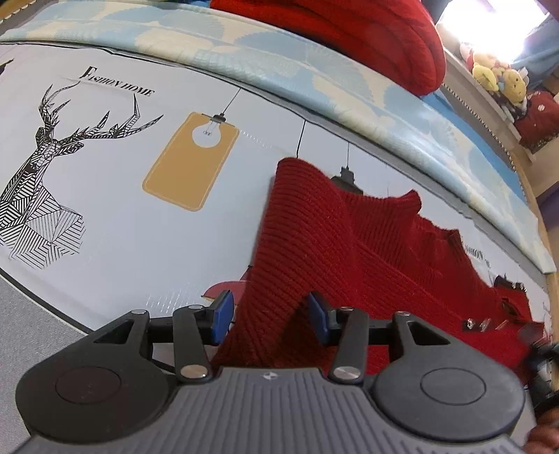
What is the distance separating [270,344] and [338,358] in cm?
9.1

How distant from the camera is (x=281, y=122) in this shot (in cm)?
31.6

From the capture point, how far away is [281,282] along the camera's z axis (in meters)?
0.164

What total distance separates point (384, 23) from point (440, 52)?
156 millimetres

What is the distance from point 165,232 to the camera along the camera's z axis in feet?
0.678

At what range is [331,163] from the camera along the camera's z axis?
1.039 ft

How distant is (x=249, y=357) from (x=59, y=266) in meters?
0.167

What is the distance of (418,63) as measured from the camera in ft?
1.401

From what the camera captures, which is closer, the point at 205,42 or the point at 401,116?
the point at 205,42

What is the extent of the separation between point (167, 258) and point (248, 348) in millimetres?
99

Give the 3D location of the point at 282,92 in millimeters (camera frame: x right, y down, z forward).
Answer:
(13, -205, 336)

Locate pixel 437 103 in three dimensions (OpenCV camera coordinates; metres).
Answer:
(0.482, -0.385, 0.582)

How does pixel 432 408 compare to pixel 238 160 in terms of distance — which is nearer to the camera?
pixel 432 408

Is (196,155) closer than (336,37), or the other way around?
(196,155)

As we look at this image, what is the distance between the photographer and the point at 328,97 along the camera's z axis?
363 mm

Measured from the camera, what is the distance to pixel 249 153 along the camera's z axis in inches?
10.80

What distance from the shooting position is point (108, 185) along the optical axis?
203 millimetres

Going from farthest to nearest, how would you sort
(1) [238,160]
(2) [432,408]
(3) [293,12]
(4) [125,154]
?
(3) [293,12], (1) [238,160], (4) [125,154], (2) [432,408]

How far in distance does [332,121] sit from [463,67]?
966 mm

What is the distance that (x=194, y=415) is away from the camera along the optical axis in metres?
0.045

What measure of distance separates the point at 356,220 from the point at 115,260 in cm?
22.4

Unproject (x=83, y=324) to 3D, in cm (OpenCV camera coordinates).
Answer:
(-14.3, 6.7, 15.1)

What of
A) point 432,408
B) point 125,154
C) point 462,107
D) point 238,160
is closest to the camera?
point 432,408
